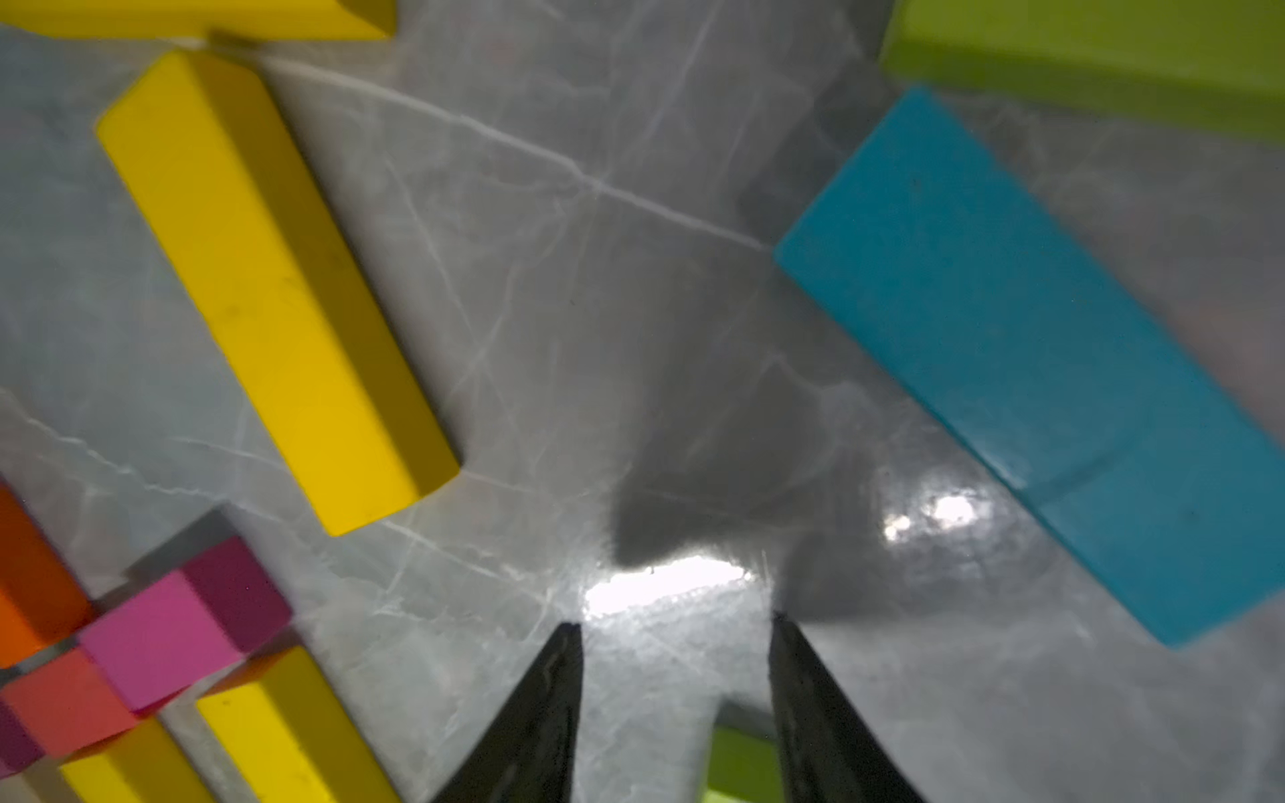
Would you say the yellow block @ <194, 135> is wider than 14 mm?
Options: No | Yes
Yes
